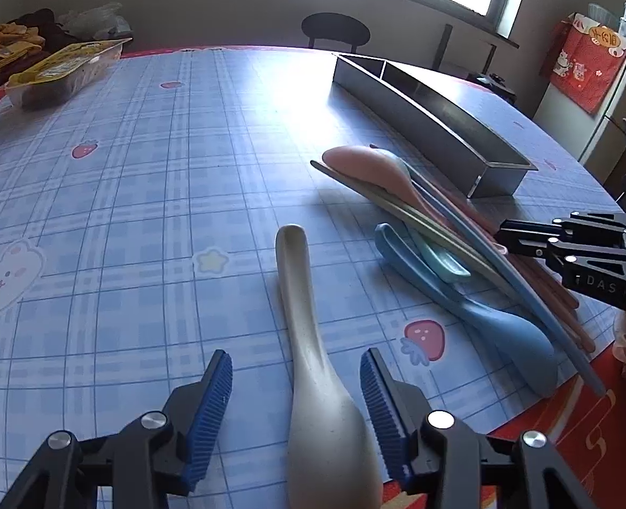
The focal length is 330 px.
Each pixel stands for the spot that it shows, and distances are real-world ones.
Length of the straight line joining point x=338, y=9 and point x=234, y=302? approximately 138.2 centimeters
Which has the larger distance to the camera, point x=234, y=302 or point x=460, y=186? point x=460, y=186
how much further back is point x=338, y=9 compared to point x=47, y=248 approximately 91.7 centimeters
Which one is closer to the lens, point x=157, y=20 or point x=157, y=268, in this image? point x=157, y=268
